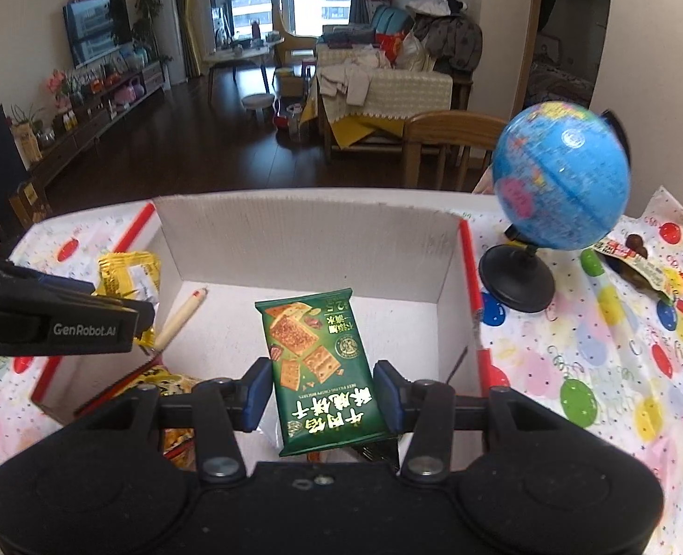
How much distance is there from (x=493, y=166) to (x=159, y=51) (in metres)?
4.717

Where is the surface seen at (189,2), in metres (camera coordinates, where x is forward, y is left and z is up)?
(3.065, 1.881, 3.548)

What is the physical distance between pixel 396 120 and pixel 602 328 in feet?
5.542

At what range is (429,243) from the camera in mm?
291

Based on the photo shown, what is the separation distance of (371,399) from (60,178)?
3.173 m

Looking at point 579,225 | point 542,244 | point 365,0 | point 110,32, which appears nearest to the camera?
point 579,225

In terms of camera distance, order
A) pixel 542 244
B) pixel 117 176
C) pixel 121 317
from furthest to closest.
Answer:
pixel 117 176 → pixel 542 244 → pixel 121 317

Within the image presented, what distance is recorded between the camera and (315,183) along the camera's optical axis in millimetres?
1891

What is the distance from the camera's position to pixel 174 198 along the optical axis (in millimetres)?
285

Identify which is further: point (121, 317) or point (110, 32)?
point (110, 32)

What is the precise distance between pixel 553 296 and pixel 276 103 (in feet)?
8.877

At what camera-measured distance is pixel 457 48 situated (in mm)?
1473

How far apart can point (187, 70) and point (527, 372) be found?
195.71 inches

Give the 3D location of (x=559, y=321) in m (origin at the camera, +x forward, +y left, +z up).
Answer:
(0.327, -0.241, -0.047)

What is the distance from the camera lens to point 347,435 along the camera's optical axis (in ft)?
0.417

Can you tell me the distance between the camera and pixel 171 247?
1.062 feet

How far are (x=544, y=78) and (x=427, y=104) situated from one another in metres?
2.021

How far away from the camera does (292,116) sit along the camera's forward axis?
6.930ft

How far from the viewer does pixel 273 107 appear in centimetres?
250.2

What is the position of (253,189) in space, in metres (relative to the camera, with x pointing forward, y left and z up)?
(1.858, 0.490, 0.494)

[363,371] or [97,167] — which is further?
[97,167]

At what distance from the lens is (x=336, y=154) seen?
81.56 inches

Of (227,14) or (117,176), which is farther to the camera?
(227,14)
